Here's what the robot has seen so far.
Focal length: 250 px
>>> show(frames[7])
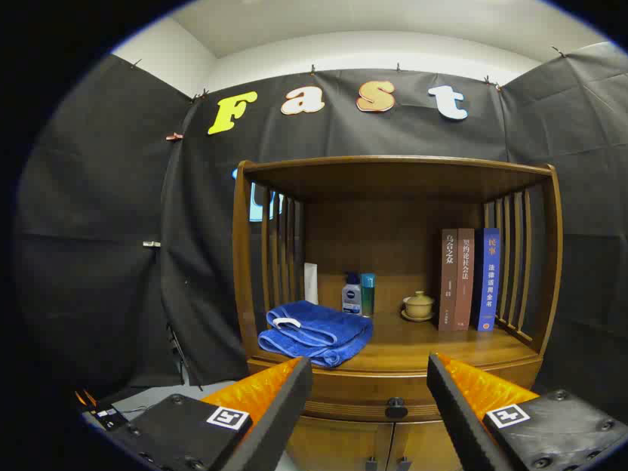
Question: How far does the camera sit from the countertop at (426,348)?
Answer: 0.394 meters

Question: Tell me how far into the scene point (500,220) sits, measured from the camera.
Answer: 0.484 meters

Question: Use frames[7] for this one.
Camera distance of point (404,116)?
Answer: 1.087 meters

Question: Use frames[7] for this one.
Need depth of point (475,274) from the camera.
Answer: 0.467 meters

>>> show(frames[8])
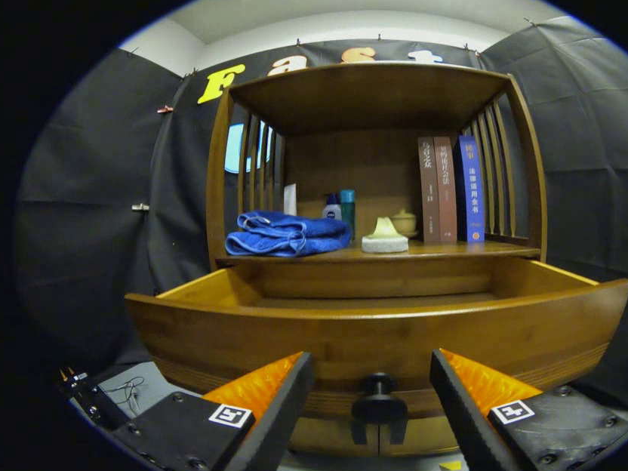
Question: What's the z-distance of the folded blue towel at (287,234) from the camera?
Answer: 0.392 meters

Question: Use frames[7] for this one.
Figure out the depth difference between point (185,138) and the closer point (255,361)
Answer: 0.909 meters

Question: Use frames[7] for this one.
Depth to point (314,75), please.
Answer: 1.239 meters

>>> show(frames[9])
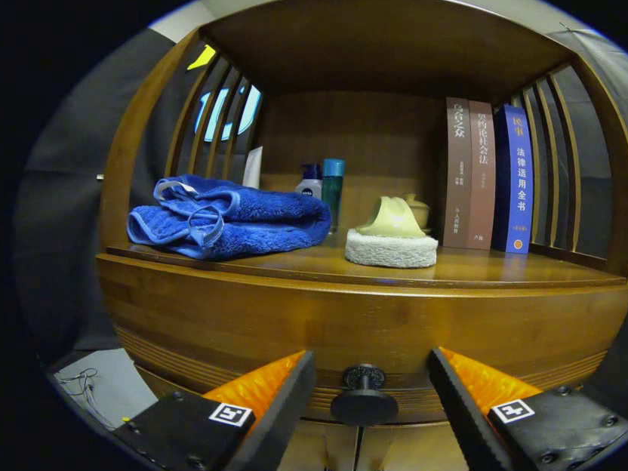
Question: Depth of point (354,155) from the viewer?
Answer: 0.475 meters

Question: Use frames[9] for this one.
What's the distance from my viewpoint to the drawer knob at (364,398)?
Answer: 0.096 meters

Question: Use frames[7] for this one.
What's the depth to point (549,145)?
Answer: 0.653 meters

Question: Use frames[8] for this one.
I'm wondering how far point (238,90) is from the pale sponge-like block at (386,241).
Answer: 0.452 meters

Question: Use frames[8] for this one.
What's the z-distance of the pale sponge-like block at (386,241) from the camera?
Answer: 0.358 meters

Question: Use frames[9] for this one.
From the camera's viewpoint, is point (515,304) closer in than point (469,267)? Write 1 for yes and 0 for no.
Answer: 1

